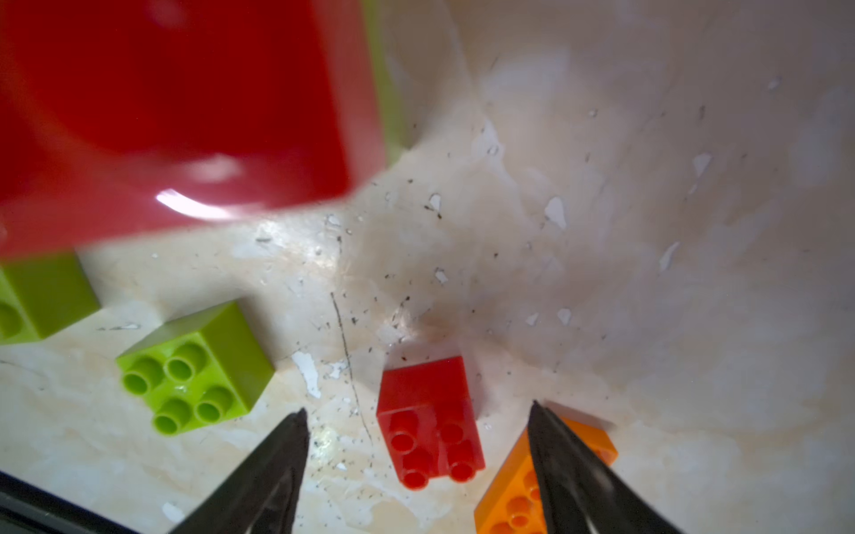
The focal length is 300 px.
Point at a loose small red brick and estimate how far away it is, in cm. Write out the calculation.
Location: (430, 435)
Endpoints: (382, 435), (474, 416)
Size in the image = √((474 - 382)² + (435 - 416)²) = 94 px
True size ≈ 3.1 cm
Distance = focal length × true size / size in the image = 300 × 3.1 / 94 = 9.9 cm
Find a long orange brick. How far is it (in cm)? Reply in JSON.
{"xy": [509, 499], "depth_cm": 12.4}
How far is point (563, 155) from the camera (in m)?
0.09
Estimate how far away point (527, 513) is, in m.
0.12
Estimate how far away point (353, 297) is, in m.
0.11
